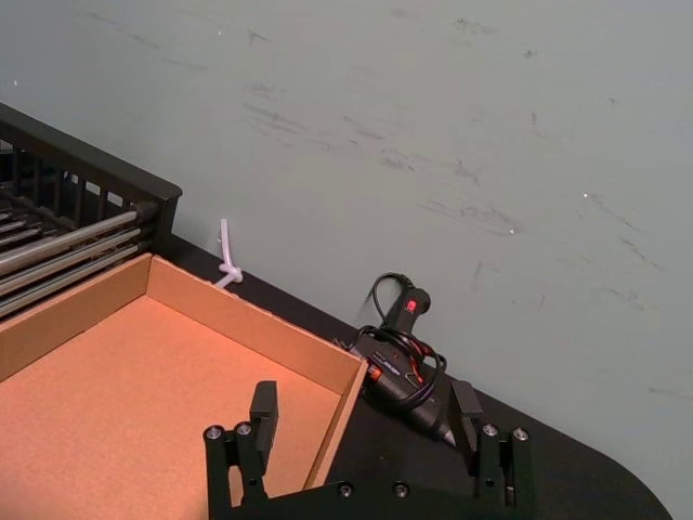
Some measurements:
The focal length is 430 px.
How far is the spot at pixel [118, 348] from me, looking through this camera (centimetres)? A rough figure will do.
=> Approx. 31 cm.
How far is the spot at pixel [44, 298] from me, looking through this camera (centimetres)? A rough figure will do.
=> Approx. 27 cm.
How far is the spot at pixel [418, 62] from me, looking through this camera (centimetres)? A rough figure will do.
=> Approx. 35 cm.
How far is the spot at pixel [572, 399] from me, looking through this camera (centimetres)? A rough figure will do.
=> Approx. 40 cm.
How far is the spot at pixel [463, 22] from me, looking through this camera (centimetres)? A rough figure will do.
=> Approx. 33 cm.
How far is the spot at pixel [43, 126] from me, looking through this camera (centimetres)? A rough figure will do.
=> Approx. 38 cm.
